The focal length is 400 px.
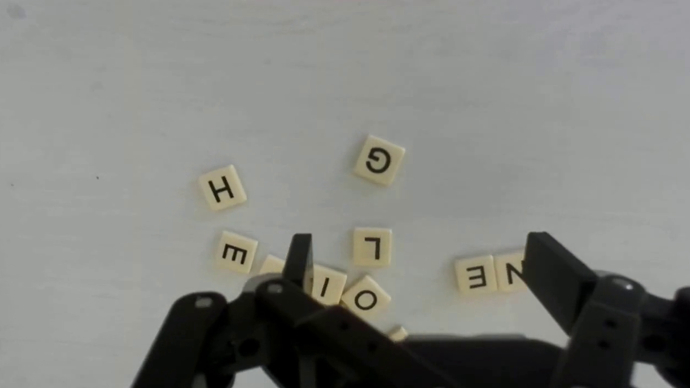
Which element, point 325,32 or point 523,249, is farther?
point 523,249

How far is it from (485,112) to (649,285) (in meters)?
0.118

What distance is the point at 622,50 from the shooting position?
0.167 m

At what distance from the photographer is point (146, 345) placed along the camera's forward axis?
0.735ft

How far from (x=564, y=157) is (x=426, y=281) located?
8.6cm

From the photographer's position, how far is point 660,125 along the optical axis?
0.174 meters

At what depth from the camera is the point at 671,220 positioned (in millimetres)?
184

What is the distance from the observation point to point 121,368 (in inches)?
9.05

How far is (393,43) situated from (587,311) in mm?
126

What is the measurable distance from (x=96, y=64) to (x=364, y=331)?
17.4 centimetres

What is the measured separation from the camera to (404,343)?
10.1cm

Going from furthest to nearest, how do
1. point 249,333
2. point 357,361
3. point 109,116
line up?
1. point 109,116
2. point 249,333
3. point 357,361

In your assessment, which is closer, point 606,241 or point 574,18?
point 574,18

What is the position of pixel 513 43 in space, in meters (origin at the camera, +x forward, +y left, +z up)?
(0.170, -0.071, 0.063)

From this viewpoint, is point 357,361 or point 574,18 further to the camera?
point 574,18

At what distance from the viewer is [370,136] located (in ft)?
0.598

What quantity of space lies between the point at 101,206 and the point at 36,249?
47 mm

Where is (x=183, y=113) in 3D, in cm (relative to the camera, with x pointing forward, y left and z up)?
(18.7, 7.5, 3.7)

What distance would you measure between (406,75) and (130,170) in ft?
0.456

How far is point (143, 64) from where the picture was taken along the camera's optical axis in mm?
182

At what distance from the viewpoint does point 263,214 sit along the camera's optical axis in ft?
0.648

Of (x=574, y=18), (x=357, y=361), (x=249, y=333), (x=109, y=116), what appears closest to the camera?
(x=357, y=361)

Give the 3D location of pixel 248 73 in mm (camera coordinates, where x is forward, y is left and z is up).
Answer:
(180, 43, 54)
